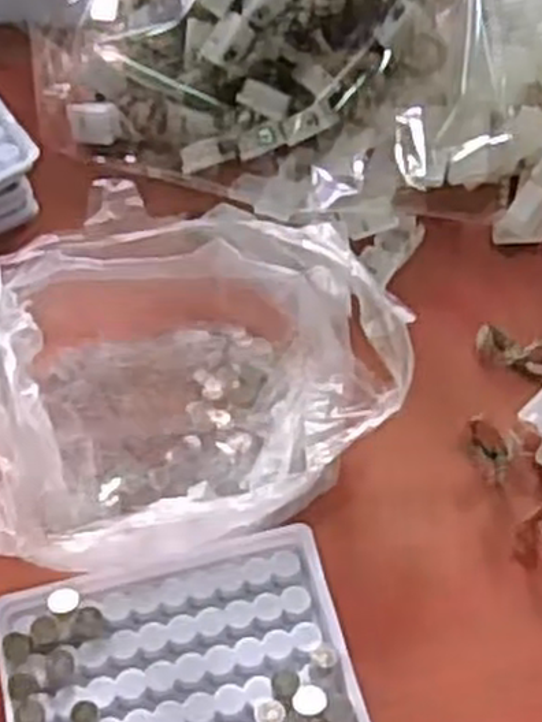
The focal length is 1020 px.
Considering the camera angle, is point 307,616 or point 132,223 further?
point 132,223

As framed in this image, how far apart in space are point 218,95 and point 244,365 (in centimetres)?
15.2

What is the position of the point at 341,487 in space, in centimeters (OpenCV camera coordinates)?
(3.2, 5.8, 45.9)

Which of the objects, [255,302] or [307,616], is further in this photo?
[255,302]

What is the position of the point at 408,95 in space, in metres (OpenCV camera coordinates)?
(0.075, -0.143, 0.552)

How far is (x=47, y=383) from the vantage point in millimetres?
486

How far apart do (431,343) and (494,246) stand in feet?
0.249

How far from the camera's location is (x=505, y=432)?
0.466m

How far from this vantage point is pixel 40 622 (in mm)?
399

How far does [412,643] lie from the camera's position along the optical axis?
16.55 inches

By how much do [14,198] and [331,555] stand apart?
0.805 ft

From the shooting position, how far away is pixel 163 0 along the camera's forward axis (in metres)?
0.548

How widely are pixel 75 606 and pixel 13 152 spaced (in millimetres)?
233

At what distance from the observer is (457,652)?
41.7 cm

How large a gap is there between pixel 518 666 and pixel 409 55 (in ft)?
1.040

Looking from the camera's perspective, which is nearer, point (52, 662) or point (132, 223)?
point (52, 662)

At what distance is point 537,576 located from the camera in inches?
17.22

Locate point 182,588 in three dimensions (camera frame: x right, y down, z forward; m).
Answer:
(-0.035, 0.092, 0.412)

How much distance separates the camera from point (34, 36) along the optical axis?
1.918ft

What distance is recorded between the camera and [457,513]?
17.89 inches

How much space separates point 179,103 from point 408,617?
0.297 metres
